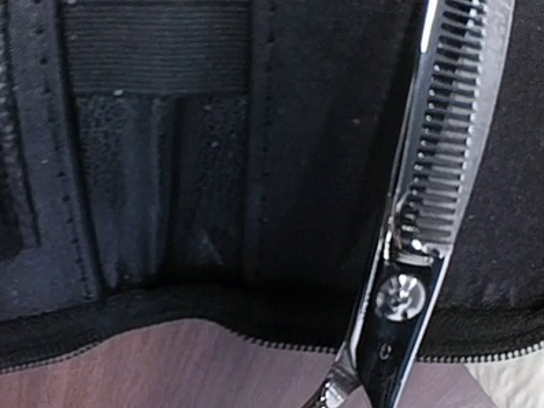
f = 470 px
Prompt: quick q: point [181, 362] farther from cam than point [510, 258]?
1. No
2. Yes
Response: 2.

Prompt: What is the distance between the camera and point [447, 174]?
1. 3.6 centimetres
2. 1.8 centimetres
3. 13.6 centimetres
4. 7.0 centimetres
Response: 4.

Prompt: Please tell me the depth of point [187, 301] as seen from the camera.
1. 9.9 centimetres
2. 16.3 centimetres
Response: 1.

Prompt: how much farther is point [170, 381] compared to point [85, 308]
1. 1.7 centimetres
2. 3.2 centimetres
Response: 2.

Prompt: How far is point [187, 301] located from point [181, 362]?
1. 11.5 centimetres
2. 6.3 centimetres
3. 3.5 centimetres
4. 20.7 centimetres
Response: 3.

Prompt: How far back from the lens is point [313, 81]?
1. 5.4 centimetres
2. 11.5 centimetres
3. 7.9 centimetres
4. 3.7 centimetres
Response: 3.

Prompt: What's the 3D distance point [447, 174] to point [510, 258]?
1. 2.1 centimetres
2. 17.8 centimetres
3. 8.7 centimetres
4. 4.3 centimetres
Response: 4.

